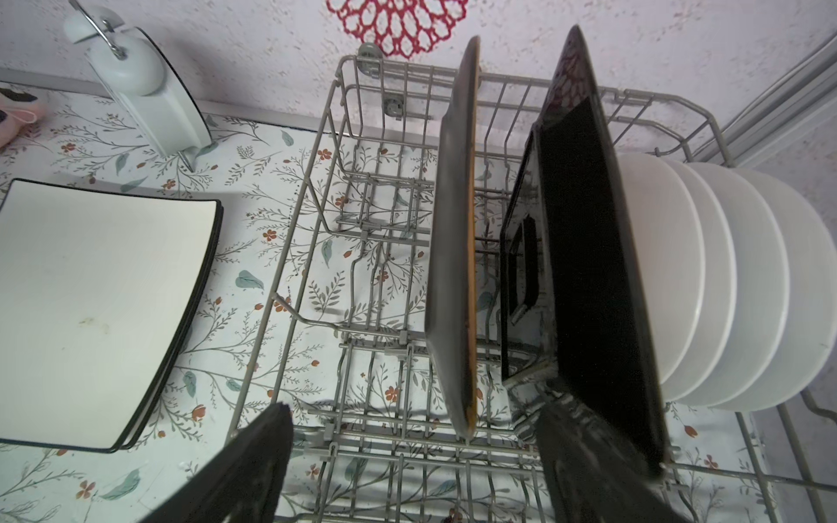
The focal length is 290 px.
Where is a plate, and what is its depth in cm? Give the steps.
Position in the image: (760, 318)
Edges: (732, 398), (741, 176)
Size in pixels = √((741 - 732)² + (398 - 176)²) = 222 px
Actual size ≈ 13.1 cm
Distance from the camera = focal length × actual size / size in pixels = 290 × 13.1 / 222 = 17.1 cm
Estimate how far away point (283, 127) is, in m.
0.41
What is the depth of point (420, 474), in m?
0.25
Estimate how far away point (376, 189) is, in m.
0.38
